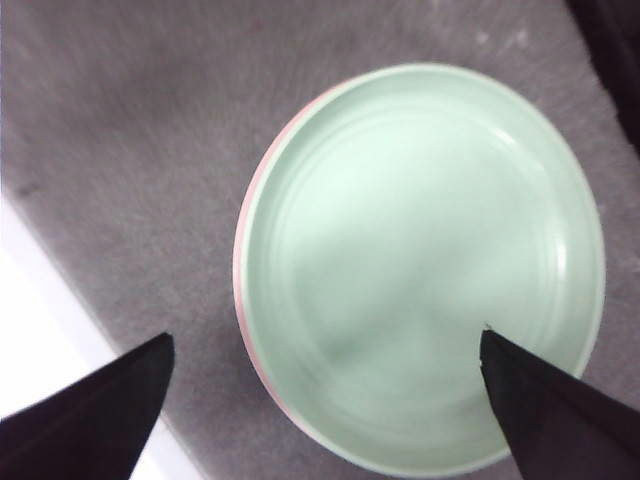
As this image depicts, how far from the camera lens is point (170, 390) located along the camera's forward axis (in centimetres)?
22.3

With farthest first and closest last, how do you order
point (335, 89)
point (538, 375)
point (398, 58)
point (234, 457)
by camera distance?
point (398, 58) > point (234, 457) > point (335, 89) > point (538, 375)

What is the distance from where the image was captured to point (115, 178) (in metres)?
0.219

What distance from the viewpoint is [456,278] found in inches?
10.12

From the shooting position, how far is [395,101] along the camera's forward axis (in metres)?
0.232

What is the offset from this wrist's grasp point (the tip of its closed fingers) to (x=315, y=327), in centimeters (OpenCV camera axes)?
(-0.7, 1.6, 11.0)

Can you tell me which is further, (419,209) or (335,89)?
(419,209)

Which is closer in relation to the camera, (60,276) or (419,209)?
(60,276)

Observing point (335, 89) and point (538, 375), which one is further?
point (335, 89)

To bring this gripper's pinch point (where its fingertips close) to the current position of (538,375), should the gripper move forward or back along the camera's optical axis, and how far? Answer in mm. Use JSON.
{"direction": "back", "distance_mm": 28}

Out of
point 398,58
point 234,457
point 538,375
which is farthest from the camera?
point 398,58

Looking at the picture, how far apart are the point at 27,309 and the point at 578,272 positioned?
0.284m

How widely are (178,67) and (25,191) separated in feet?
0.306

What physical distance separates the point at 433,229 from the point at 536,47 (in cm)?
14.9

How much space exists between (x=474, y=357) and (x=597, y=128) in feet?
0.598

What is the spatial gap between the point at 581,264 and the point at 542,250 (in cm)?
2.1

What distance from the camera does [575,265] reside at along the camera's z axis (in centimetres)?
25.8

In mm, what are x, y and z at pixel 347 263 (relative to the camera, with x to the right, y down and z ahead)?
(10, 13, 239)

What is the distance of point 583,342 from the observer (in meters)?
0.249

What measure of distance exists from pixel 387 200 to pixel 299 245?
0.055 meters

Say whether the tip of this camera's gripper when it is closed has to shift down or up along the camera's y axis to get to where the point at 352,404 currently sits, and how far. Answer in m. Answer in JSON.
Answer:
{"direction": "down", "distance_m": 0.056}

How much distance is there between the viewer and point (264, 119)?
24.1 cm

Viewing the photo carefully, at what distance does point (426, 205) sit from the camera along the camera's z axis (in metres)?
0.252

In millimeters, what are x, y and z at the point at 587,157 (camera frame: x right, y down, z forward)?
(175, -55, 306)

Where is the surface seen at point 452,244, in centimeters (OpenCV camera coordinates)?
(7.1, 0.3, 25.6)

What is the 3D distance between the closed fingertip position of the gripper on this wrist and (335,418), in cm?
11.3

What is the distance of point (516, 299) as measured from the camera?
26.4cm
